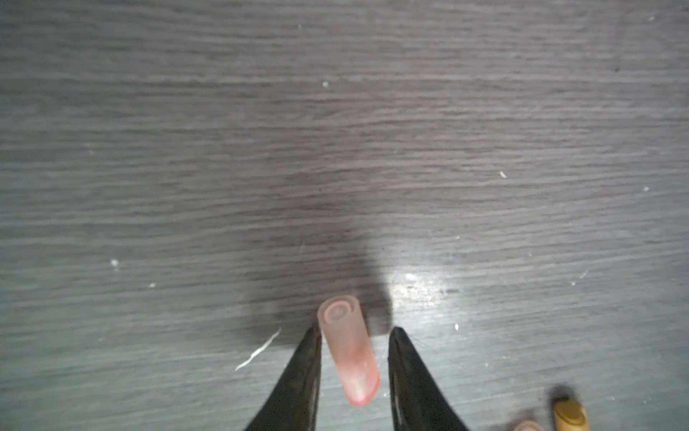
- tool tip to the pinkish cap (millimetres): 11
